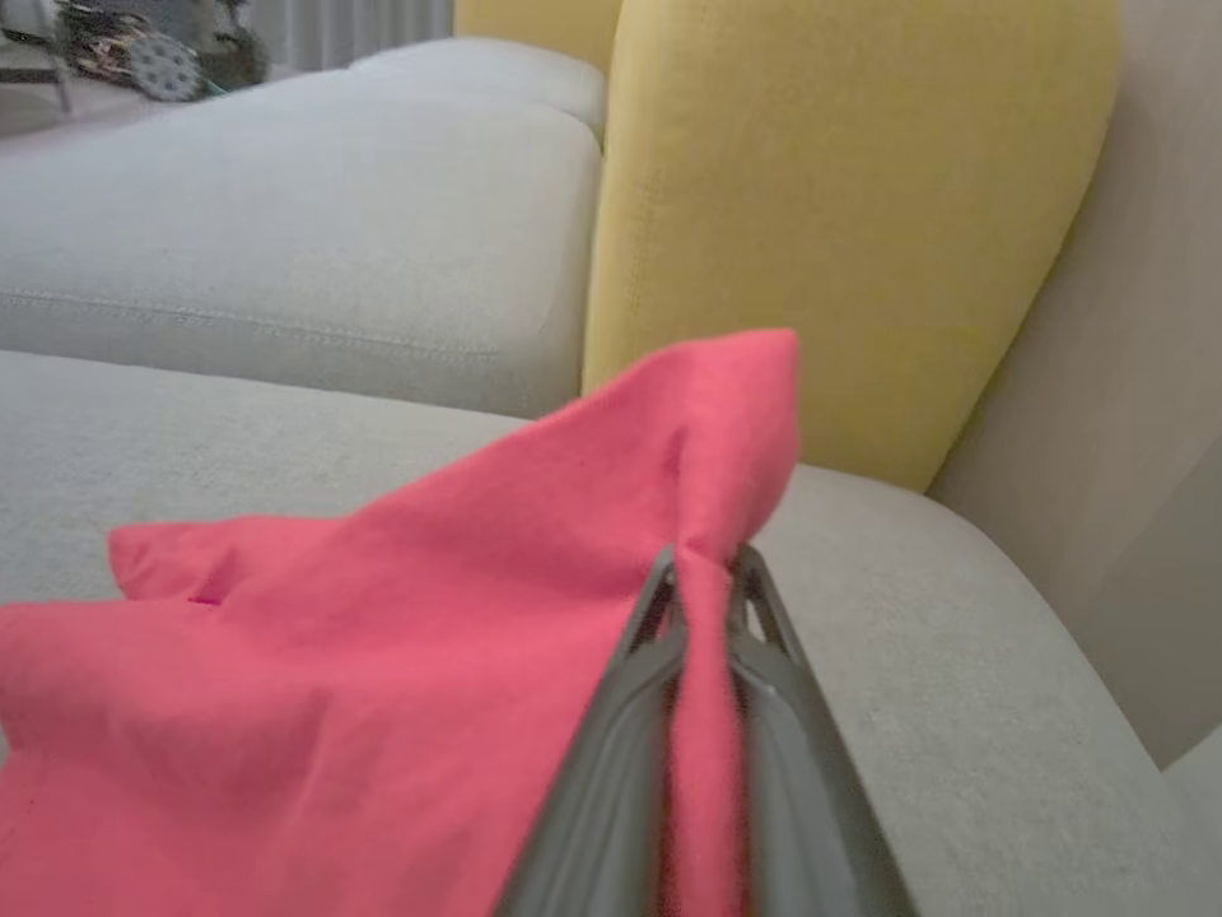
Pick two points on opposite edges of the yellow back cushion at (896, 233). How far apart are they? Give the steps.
Real size ≈ 30.8 cm
Opposite edges: (601, 206), (1058, 249)
Size in the image = sqrt((1058 - 601)^2 + (249 - 206)^2) = 459 px
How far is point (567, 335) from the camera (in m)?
0.57
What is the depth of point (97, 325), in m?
0.43
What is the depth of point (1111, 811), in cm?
24.1
